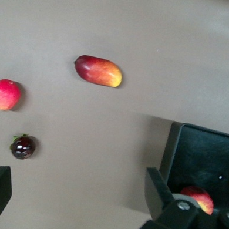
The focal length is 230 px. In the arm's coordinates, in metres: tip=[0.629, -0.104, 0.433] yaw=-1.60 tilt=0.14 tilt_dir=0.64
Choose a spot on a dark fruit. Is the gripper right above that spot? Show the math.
Dark fruit: at (22, 147)
Where the gripper would land: (103, 120)
Offset right in the picture ~ -0.204 m
Offset up in the picture ~ -0.062 m
Picture right, in the arm's axes = (cos(yaw), sin(yaw)) = (cos(-1.60), sin(-1.60)) = (-0.029, -1.000)
Picture up, in the arm's axes = (-sin(yaw), cos(yaw)) = (1.000, -0.029)
Move = offset right * picture right + offset up * picture up = -0.204 * (-0.029, -1.000) + (-0.062) * (1.000, -0.029) = (-0.056, 0.206) m
New position = tip + move = (0.629, -0.104) + (-0.056, 0.206) = (0.573, 0.102) m
Distance to move = sqrt((-0.056)**2 + 0.206**2) = 0.213 m
Lined up (within 0.02 m)? 0.213 >= 0.02, so no
